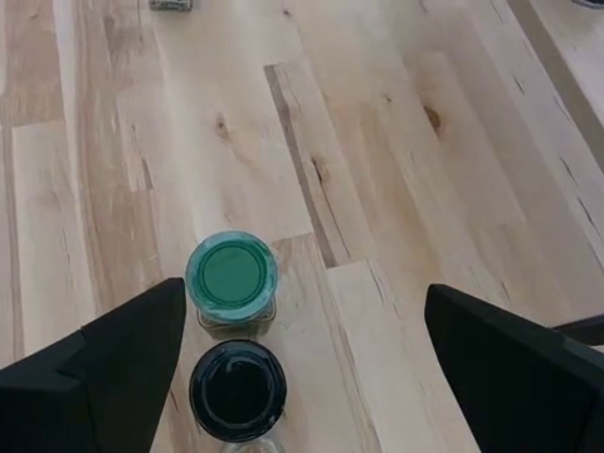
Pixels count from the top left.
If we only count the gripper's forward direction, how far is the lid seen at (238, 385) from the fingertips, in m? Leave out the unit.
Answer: 0.052
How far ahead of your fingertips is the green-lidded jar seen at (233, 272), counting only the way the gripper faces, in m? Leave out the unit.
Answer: 0.083
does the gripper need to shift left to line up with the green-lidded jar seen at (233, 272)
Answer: yes
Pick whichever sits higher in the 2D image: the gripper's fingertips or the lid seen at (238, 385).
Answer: the gripper's fingertips
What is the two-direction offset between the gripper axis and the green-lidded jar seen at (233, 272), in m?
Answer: left by 0.028 / down by 0.034
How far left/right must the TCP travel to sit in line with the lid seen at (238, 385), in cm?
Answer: left by 2.5
